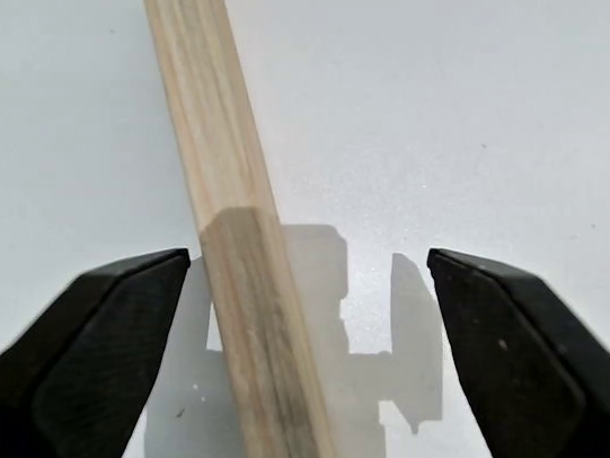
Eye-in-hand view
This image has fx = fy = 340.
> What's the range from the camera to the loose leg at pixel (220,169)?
0.10 metres
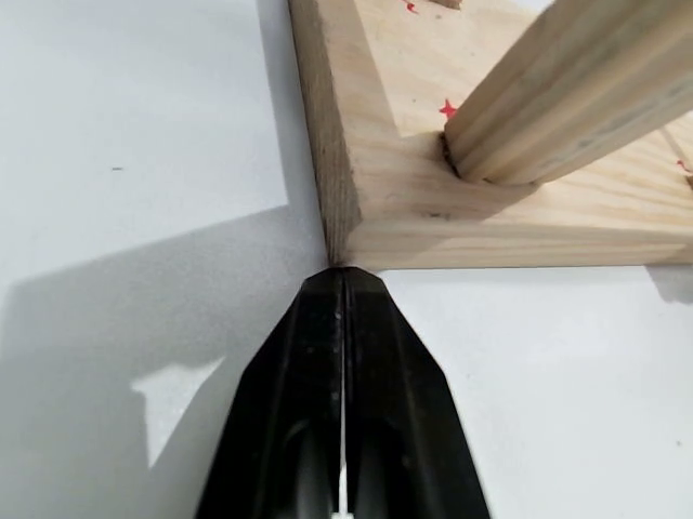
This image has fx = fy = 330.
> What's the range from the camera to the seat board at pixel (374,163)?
0.09 metres
